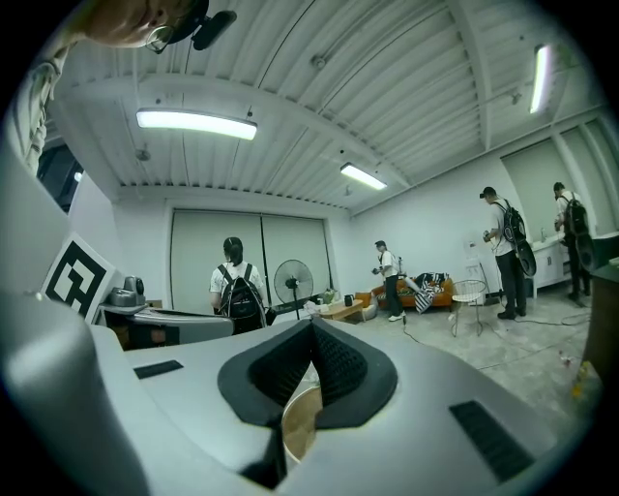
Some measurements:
Query: Length of the straight line joining the surface at <230, 231> and the surface at <251, 246>? Don't use digits.
Result: fifty-one centimetres
Query: How far does the camera sit from the surface at <230, 231>? Don't use digits.
Result: two hundred fifty-nine centimetres
Query: For this image, determine the depth of the surface at <245, 214>. Don't use digits.
Result: two hundred eighty-two centimetres
Query: Measure how far the surface at <257, 178> and the surface at <412, 334> are from each other. Don't use digits.
Result: three hundred forty-nine centimetres
Query: How far from the camera would you say the surface at <400, 280> is? Don't use digits.
Result: three hundred four centimetres
Query: camera to the surface at <412, 334> distance pls
Don't use digits.
Result: one hundred sixty-seven centimetres
Query: Need depth of the surface at <282, 291> from the camera. Don't use digits.
Result: two hundred thirty-two centimetres
Query: Can you tell how far the surface at <251, 246> is from the camera? Don't use digits.
Result: two hundred seventy-seven centimetres
